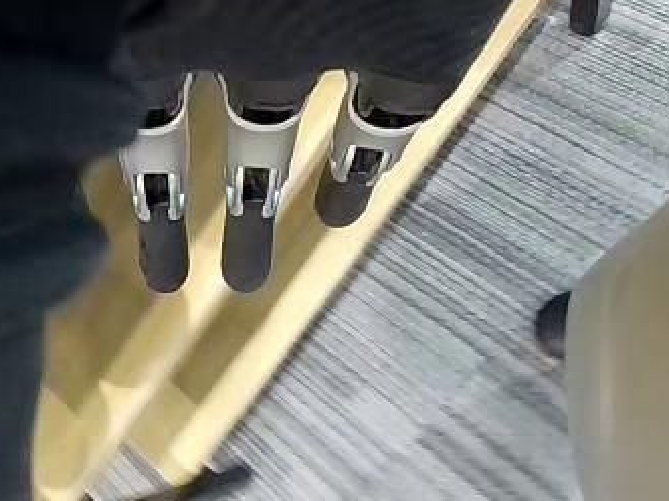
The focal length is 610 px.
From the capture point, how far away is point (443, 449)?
1.870 feet

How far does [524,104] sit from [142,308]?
409 mm

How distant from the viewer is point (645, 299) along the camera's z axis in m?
0.19

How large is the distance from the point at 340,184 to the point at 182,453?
0.44 meters

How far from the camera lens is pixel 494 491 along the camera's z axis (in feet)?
1.82

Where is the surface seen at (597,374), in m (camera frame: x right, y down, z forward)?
(0.078, 0.038, 0.201)

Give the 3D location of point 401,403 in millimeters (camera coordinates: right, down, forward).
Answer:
(61, 145, 587)

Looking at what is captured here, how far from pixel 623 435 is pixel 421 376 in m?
0.40

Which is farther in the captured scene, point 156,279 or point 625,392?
point 625,392

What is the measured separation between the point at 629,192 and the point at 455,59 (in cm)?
53.0

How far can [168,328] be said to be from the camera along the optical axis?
368 mm

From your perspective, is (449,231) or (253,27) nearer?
(253,27)

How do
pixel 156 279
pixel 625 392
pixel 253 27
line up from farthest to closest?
pixel 625 392 → pixel 156 279 → pixel 253 27

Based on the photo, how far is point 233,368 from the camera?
0.53 m

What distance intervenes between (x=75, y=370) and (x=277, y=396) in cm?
28.6

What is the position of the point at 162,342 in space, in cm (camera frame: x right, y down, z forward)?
(-10.8, 5.8, 36.9)

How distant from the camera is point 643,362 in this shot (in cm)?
18.8

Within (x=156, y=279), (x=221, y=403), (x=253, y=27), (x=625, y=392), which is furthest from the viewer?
(x=221, y=403)

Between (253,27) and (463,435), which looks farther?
(463,435)

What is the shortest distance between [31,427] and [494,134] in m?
0.59

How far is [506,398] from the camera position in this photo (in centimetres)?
56.4

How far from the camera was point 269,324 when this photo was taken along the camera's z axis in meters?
0.53

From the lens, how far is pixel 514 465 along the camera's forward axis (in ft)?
1.82
